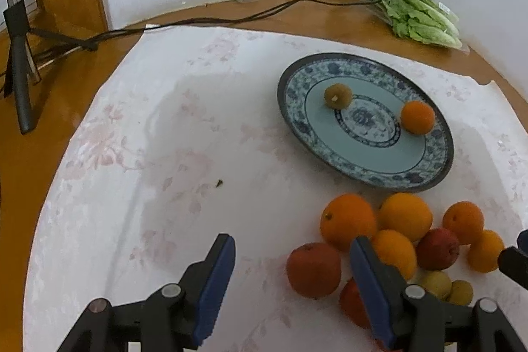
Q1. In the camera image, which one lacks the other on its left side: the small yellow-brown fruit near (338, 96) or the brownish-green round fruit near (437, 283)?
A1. the small yellow-brown fruit

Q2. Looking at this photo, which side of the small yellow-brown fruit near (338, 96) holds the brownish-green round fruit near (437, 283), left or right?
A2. right

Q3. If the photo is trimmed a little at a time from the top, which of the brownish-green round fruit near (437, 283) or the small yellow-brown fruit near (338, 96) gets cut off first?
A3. the small yellow-brown fruit

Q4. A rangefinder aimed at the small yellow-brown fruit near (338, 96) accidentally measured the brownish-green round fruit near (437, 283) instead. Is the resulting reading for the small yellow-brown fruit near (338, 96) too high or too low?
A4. too low

